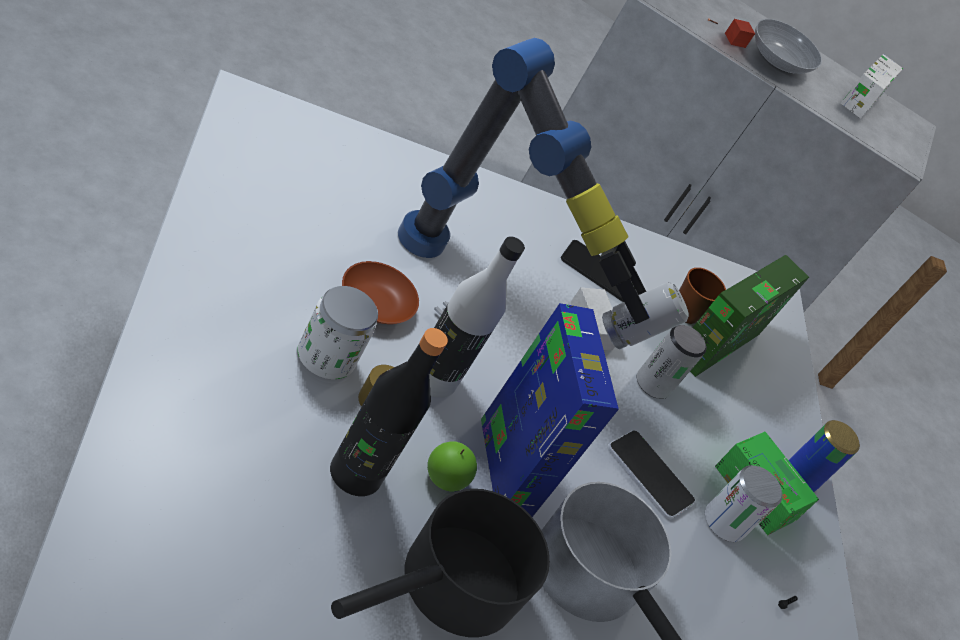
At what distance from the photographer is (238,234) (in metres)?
1.905

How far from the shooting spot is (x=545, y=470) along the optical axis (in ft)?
5.488

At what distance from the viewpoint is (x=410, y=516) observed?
1690 millimetres

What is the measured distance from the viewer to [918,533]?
342.1cm

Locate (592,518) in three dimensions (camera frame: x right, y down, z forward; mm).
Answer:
(164, 289, 1801)

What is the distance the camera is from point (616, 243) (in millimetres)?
1786

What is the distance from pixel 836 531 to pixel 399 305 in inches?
31.48

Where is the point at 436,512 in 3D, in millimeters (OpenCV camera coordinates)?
(-57, 253, 1621)

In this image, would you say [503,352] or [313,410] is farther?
[503,352]

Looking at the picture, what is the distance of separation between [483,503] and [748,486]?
42.8cm

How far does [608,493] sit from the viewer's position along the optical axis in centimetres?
175.9

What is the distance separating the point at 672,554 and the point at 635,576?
9.0 cm

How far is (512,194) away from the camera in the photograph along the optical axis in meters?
2.244

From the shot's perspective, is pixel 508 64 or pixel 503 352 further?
pixel 503 352

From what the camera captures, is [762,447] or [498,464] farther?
[762,447]

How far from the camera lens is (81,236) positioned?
2.913 metres

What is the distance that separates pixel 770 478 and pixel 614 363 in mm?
334

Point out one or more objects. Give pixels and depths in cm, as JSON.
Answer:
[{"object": "box", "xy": [781, 471], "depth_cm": 195.1}, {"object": "bottle", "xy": [472, 318], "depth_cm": 172.6}]
